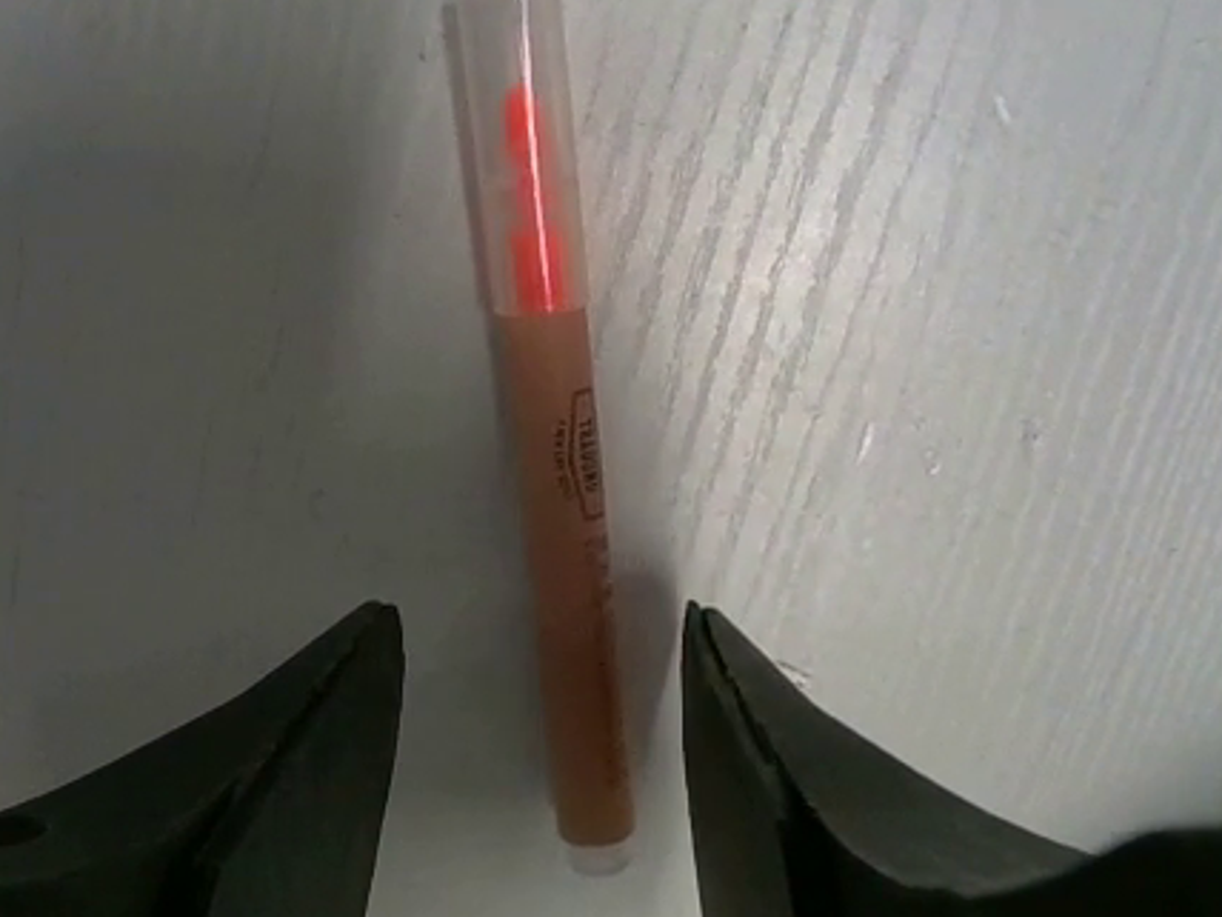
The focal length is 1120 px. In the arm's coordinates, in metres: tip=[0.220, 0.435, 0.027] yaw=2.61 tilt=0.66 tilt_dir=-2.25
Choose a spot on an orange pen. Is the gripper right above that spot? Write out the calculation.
Orange pen: at (561, 578)
Going straight down, the gripper lands at: (536, 619)
Error right in the picture ≈ 0.004 m
Error up in the picture ≈ 0.006 m
Picture right, in the arm's axes = (cos(yaw), sin(yaw)) = (cos(2.61), sin(2.61)) = (-0.862, 0.507)
Picture up, in the arm's axes = (-sin(yaw), cos(yaw)) = (-0.507, -0.862)
Move = error right × picture right + error up × picture up = 0.004 × (-0.862, 0.507) + 0.006 × (-0.507, -0.862) = (-0.006, -0.003) m
New position = tip + move = (0.220, 0.435) + (-0.006, -0.003) = (0.214, 0.432) m
Distance to move = √((-0.006)² + (-0.003)²) = 0.007 m
Lined up (within 0.02 m)? 0.007 < 0.02, so yes
